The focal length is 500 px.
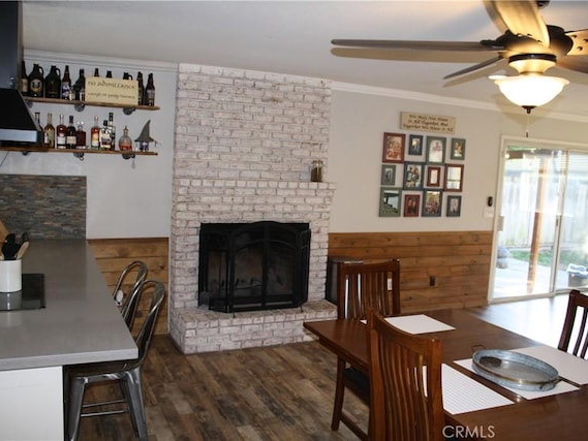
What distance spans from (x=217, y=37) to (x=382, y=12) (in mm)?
1158

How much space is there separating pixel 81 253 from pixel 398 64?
273cm

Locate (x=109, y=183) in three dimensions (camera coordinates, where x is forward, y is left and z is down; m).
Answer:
(4.13, 1.52, -0.31)

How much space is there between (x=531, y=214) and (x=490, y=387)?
5.14 m

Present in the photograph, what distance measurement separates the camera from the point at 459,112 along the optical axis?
5532 mm

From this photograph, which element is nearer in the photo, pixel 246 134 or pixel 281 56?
pixel 281 56

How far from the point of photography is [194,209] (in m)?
4.23

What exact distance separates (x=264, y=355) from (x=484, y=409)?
8.51 feet

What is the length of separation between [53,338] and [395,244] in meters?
4.04

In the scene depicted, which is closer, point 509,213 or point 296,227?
point 296,227

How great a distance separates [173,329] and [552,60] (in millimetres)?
3499

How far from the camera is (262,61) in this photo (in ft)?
13.1

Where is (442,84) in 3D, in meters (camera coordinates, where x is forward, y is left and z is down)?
(4.67, -1.37, -1.26)

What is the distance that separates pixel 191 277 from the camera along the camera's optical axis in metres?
4.30

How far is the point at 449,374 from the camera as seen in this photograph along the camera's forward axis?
76.9 inches

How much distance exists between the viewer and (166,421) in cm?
294

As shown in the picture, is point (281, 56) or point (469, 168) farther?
point (469, 168)

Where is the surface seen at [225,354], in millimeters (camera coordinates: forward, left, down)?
(4040, 547, 1078)

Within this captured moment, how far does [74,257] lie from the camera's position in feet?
10.9

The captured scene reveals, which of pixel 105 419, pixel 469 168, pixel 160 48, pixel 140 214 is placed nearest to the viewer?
pixel 105 419

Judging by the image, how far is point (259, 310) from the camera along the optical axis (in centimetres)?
437

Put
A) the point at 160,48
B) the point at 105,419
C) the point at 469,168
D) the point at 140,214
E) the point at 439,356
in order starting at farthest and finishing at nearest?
the point at 469,168 → the point at 140,214 → the point at 160,48 → the point at 105,419 → the point at 439,356

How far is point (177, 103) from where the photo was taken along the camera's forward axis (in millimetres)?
4229
